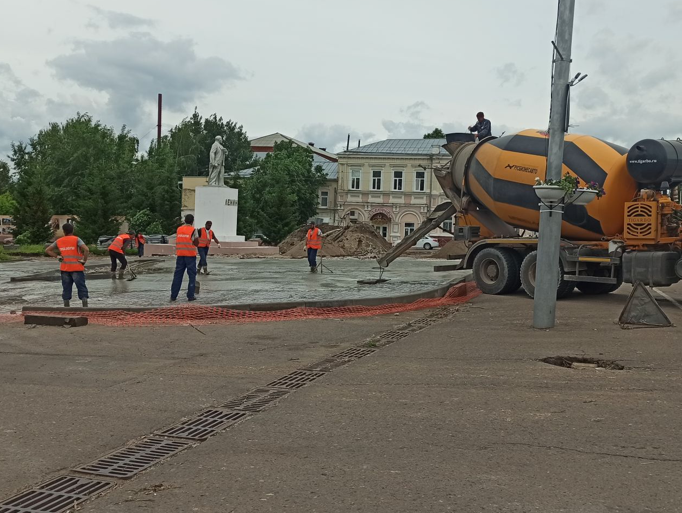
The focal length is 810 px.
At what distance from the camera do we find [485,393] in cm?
704

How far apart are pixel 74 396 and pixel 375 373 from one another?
285 cm

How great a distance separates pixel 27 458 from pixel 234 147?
71.6 meters

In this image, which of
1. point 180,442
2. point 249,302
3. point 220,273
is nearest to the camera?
point 180,442

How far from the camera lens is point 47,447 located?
215 inches

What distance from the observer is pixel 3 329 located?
11.9 metres

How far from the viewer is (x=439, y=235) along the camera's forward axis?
5752cm

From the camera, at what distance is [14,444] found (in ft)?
18.2

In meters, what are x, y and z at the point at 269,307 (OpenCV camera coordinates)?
(-1.21, 0.87, 13.78)

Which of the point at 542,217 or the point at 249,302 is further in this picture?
the point at 249,302

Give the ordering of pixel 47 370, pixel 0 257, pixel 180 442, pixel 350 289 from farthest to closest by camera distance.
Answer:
pixel 0 257 > pixel 350 289 > pixel 47 370 > pixel 180 442

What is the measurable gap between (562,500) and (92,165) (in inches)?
2803

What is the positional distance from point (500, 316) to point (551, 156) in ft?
9.43

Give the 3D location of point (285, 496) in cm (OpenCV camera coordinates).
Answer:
(-30, 129, 438)

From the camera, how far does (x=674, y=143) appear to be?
14570 mm

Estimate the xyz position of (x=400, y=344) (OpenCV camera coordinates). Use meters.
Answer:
(0.75, 1.11, 10.27)

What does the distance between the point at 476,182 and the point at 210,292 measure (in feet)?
20.5

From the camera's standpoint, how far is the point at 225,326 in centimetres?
1232

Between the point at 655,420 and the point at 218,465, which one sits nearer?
the point at 218,465

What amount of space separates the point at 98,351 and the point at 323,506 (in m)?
6.35

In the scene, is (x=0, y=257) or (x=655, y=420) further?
(x=0, y=257)

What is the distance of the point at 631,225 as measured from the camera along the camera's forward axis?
14.8 metres

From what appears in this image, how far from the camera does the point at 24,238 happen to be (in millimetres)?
49164
